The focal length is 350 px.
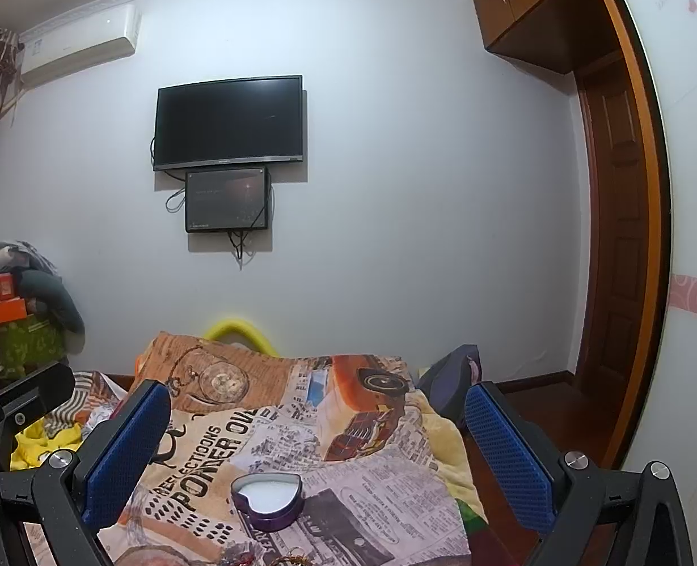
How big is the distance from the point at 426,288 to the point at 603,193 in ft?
4.072

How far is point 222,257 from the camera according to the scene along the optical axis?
1.567 m

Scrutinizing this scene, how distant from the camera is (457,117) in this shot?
5.333 ft

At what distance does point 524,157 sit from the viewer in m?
1.708

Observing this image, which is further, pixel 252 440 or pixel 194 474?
pixel 252 440

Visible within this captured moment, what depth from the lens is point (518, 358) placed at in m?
1.883

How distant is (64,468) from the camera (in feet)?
0.178

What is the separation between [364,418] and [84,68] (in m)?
2.226

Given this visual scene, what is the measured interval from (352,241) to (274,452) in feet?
4.023

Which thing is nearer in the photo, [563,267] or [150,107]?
[150,107]

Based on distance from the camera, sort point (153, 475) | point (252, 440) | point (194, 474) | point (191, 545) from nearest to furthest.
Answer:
point (191, 545) → point (153, 475) → point (194, 474) → point (252, 440)

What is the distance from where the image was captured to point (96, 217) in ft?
4.706

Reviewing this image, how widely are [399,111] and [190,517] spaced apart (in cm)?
175.6

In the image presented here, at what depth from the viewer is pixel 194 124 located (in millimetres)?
1395

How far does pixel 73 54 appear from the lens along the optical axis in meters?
1.147

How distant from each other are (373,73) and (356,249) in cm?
90.6

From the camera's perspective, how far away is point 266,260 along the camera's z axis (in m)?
1.599

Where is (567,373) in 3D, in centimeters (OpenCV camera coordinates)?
(147.0, 58.3, 194.0)

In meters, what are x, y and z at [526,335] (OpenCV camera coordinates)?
(1.057, 0.304, 1.866)

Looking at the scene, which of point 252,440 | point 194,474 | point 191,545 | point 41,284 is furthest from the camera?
point 41,284

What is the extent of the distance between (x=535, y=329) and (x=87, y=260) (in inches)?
99.67

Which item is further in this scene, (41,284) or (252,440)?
(41,284)

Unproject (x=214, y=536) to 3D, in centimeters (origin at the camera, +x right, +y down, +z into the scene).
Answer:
(-15.5, 31.2, 32.2)
